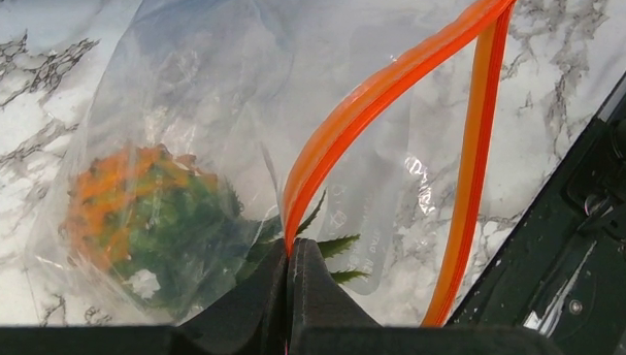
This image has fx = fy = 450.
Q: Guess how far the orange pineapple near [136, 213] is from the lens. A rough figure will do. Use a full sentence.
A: The orange pineapple near [136, 213] is at a depth of 32 cm.
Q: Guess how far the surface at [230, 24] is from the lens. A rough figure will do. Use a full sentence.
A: The surface at [230, 24] is at a depth of 40 cm.
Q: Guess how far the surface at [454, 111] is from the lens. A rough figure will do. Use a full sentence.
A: The surface at [454, 111] is at a depth of 43 cm.
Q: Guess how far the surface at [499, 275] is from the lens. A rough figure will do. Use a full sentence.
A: The surface at [499, 275] is at a depth of 38 cm.
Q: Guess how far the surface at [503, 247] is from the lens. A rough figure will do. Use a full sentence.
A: The surface at [503, 247] is at a depth of 39 cm.
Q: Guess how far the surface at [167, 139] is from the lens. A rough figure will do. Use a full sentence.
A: The surface at [167, 139] is at a depth of 35 cm.
